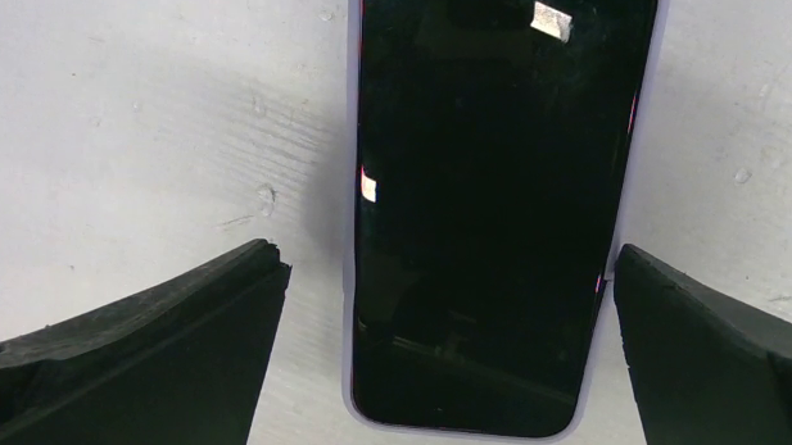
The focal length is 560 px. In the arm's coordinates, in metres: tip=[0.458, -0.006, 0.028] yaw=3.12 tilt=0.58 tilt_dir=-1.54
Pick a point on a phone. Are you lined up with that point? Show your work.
Phone: pixel (493, 171)
Spot straight below the gripper: (445, 246)
Error right in the image ≈ 0.013 m
Error up in the image ≈ 0.022 m
Image right, in the arm's axes = (cos(yaw), sin(yaw)) = (cos(3.12), sin(3.12)) = (-1.000, 0.022)
Image up, in the arm's axes = (-sin(yaw), cos(yaw)) = (-0.022, -1.000)
Move = error right × image right + error up × image up = 0.013 × (-1.000, 0.022) + 0.022 × (-0.022, -1.000) = (-0.013, -0.022) m
Target = tip + move = (0.458, -0.006) + (-0.013, -0.022) = (0.445, -0.028) m
Length of the move = √((-0.013)² + (-0.022)²) = 0.026 m
Lined up (within 0.02 m)? 0.026 ≥ 0.02, so no
